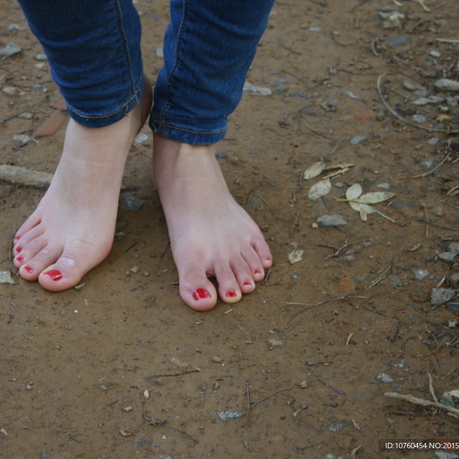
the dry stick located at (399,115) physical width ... 6 mm
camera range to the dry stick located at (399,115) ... 783 mm
